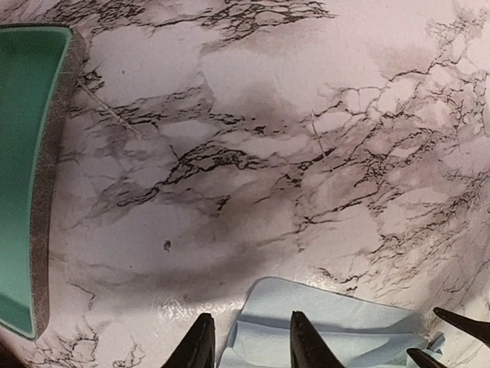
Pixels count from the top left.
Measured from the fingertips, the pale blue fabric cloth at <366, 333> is 9 centimetres away.
